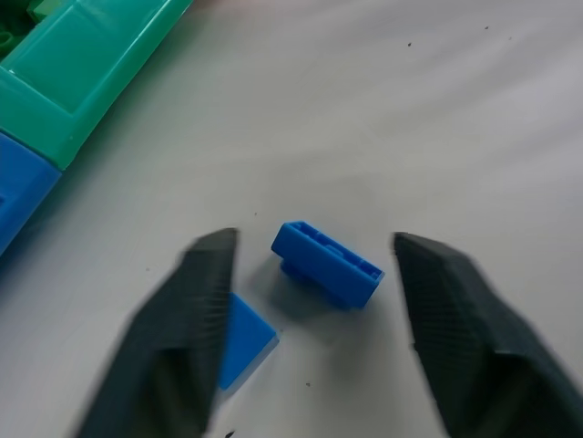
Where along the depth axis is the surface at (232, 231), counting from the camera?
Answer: The depth at the surface at (232, 231) is 120 mm.
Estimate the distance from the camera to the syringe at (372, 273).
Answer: The camera can't see the syringe from here.
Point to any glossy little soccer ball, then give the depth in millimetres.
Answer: I can't tell, because I don't see any glossy little soccer ball.
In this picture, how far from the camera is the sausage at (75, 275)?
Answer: This photo doesn't show any sausage.
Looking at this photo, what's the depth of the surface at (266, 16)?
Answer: From the viewpoint of this photo, the surface at (266, 16) is 175 mm away.
